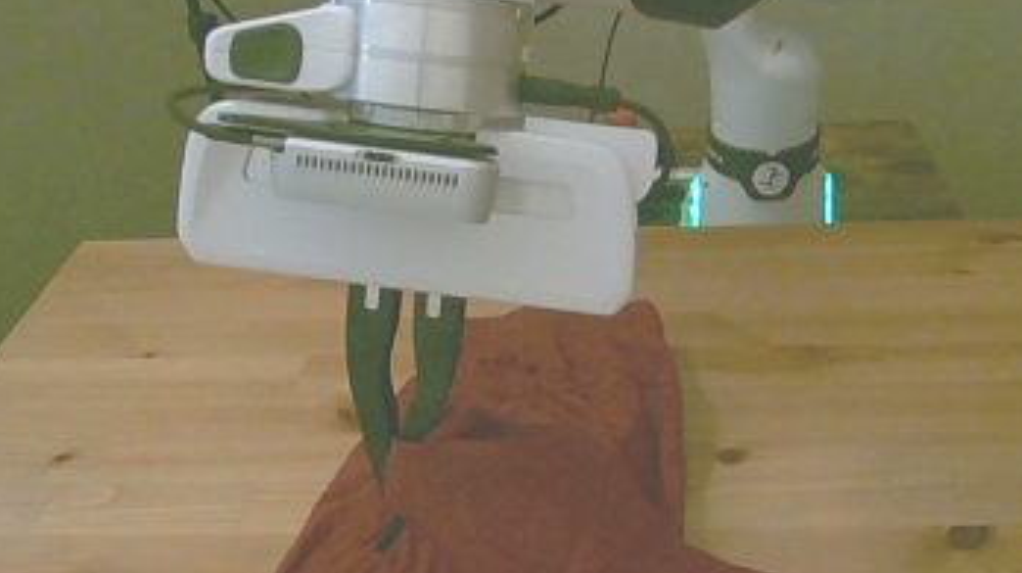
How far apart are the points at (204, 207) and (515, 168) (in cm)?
13.6
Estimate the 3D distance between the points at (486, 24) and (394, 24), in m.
0.036
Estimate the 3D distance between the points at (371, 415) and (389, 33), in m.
0.173
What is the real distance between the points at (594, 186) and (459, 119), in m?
0.062
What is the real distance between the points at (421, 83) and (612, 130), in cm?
8.5
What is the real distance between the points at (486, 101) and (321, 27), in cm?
7.0
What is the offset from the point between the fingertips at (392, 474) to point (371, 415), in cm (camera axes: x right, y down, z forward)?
-0.6, -2.9, -1.8
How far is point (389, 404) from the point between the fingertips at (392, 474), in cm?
3.9
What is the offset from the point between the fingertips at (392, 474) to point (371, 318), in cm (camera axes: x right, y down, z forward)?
-0.4, -7.3, -3.0
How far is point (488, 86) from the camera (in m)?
0.458
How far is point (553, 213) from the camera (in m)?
0.480
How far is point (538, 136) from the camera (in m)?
0.473
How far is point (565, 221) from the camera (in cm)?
48.0
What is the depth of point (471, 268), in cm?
48.8
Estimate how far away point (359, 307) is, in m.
0.504
